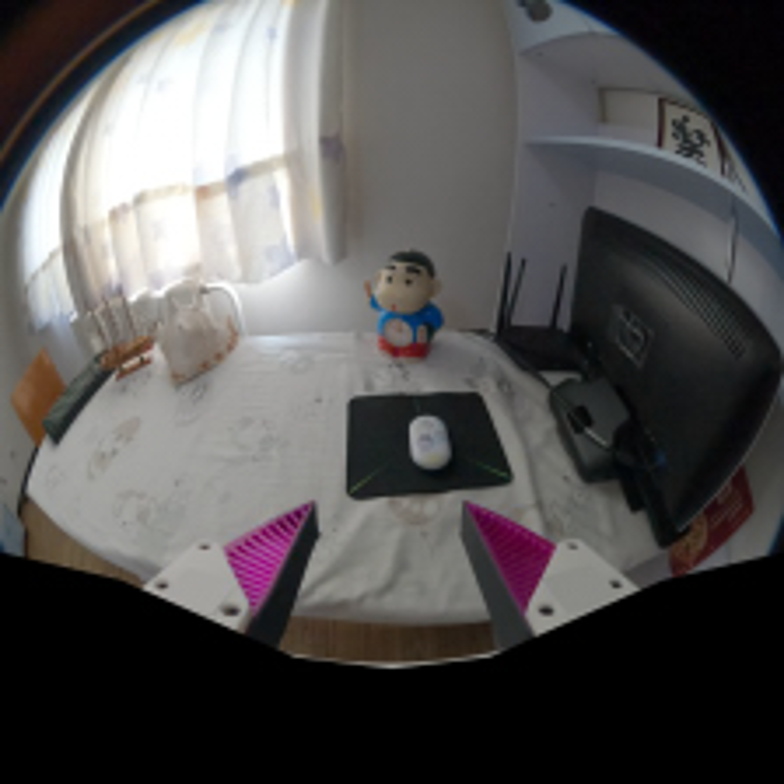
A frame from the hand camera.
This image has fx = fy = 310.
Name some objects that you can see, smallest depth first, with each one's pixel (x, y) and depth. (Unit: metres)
white computer mouse: [428, 439], 0.461 m
black mouse pad: [376, 425], 0.515 m
cartoon boy figurine: [404, 288], 0.539 m
white pitcher: [190, 341], 0.554 m

